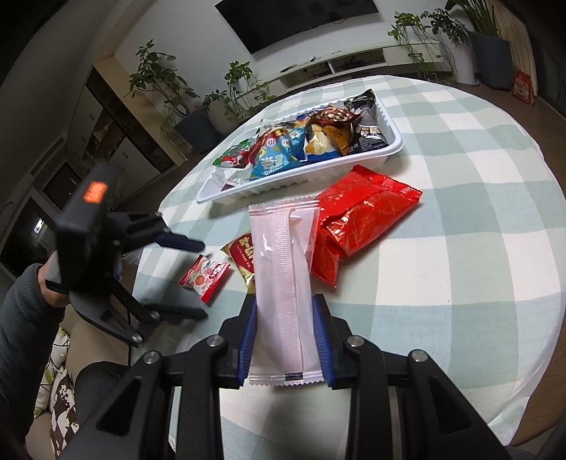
Q1. Please tell me whether pixel <232, 377> or pixel <453, 288> is farther from the camera.
A) pixel <453, 288> B) pixel <232, 377>
A1. A

Q2. Pixel <366, 265> is how far from the camera?
A) 0.446 m B) 0.259 m C) 0.088 m D) 0.151 m
A2. D

Q3. If you measured straight from pixel <366, 265> to pixel <205, 411> with a ruler, what would you get?
A) 0.419 m B) 0.080 m C) 0.241 m D) 0.138 m
A3. D

Q4. Along the viewing direction, how far away is pixel <205, 411>?
A) 0.063 m B) 0.045 m C) 0.089 m
A4. B

Q5. Which object, pixel <186, 362> or pixel <336, 70>, has more distance to the camera?
A) pixel <336, 70> B) pixel <186, 362>
A5. A

Q6. Estimate the distance that separates pixel <232, 377> and pixel <336, 70>.
A) 3.888 m B) 2.195 m
A6. B

Q7. How far is pixel <186, 362> away from pixel <179, 372> (metres)?
A7. 0.008 m

Q8. From this vantage point, how far off is pixel <179, 372>?
A) 0.139 m B) 0.302 m C) 0.064 m D) 0.030 m
A8. C

